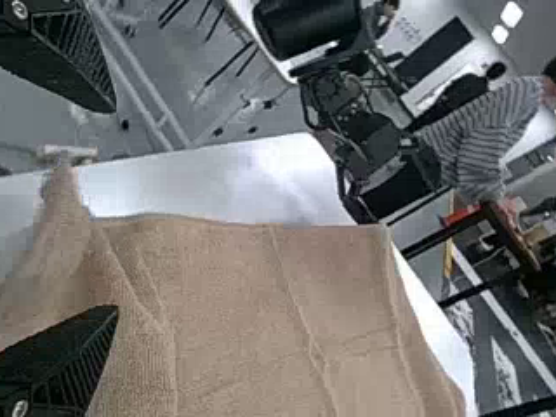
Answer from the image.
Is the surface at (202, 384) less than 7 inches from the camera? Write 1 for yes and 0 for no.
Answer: 0
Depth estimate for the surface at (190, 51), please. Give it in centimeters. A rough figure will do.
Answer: It's roughly 263 centimeters from the lens.
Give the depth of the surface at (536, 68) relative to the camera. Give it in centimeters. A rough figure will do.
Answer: Estimated at 567 centimeters.
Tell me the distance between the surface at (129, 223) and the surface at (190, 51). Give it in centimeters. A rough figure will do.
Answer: The distance is about 262 centimeters.
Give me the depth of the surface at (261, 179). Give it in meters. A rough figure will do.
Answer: 0.57 meters.
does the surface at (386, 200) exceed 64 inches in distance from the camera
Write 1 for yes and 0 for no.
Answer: 1
